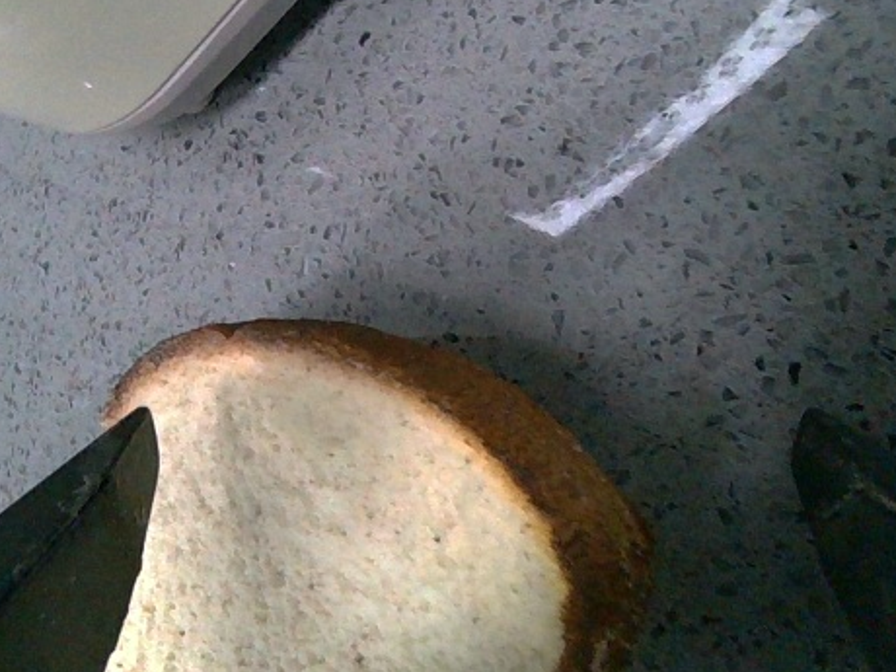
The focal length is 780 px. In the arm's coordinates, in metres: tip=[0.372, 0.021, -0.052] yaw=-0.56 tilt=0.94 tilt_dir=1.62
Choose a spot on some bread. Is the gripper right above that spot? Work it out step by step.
Bread: at (355, 536)
Spot straight below the gripper: (457, 428)
Error right in the image ≈ -0.011 m
Error up in the image ≈ -0.014 m
Image right, in the arm's axes = (cos(yaw), sin(yaw)) = (cos(-0.56), sin(-0.56)) = (0.847, -0.531)
Image up, in the arm's axes = (-sin(yaw), cos(yaw)) = (0.531, 0.847)
Move = error right · image right + error up · image up = -0.011 · (0.847, -0.531) + (-0.014) · (0.531, 0.847) = (-0.017, -0.006) m
Goal = tip + move = (0.372, 0.021) + (-0.017, -0.006) = (0.355, 0.015) m
Length of the move = √((-0.017)² + (-0.006)²) = 0.018 m
Lined up (within 0.02 m)? 0.018 < 0.02, so yes
